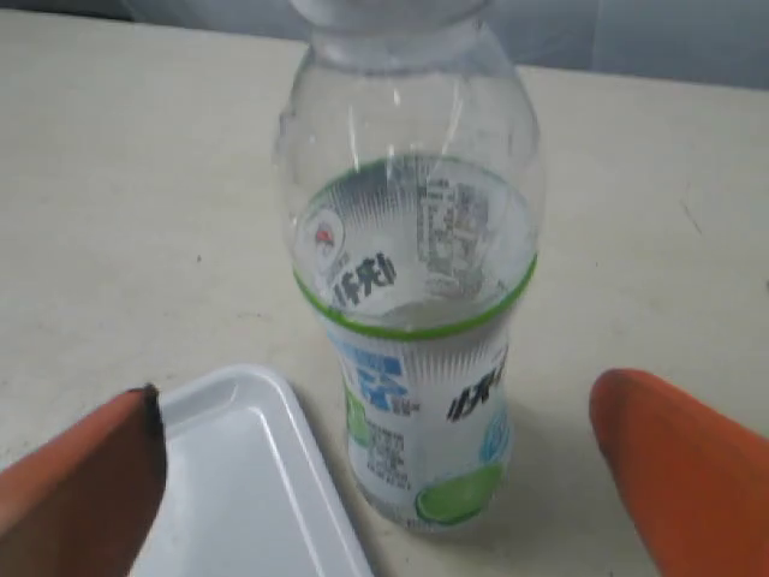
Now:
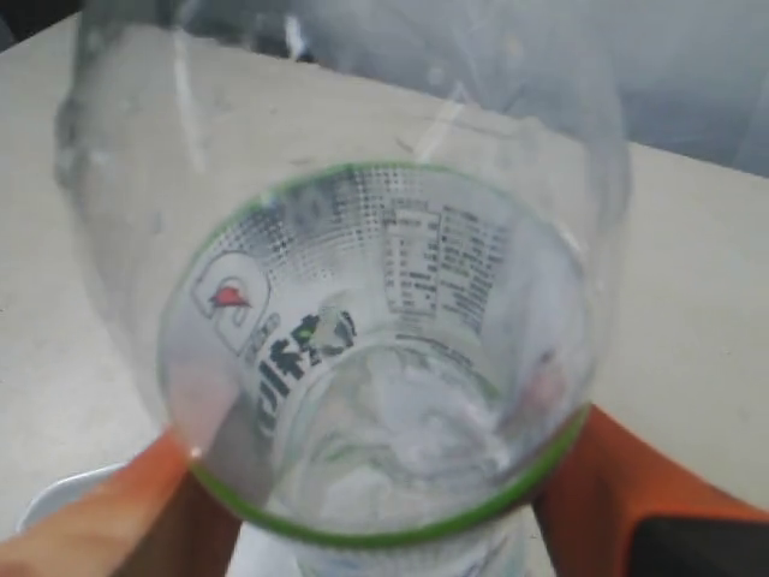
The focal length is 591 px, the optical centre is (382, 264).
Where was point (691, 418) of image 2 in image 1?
[552, 340]
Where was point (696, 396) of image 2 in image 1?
[556, 314]
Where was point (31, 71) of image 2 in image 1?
out of view
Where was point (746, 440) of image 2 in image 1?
[616, 352]
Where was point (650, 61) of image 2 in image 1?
out of view
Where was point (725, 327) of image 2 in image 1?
[580, 234]
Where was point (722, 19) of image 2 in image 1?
out of view
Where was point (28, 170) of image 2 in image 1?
out of view
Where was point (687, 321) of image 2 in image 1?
[540, 235]
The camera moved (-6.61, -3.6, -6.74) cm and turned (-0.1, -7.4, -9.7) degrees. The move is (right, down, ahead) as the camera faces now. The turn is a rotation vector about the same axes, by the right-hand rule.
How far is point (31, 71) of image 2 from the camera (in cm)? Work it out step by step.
In image 1: out of view, so can't triangulate
Depth ≈ 66.7 cm
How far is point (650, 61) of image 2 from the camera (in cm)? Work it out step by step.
In image 1: out of view, so can't triangulate
Depth ≈ 53.2 cm
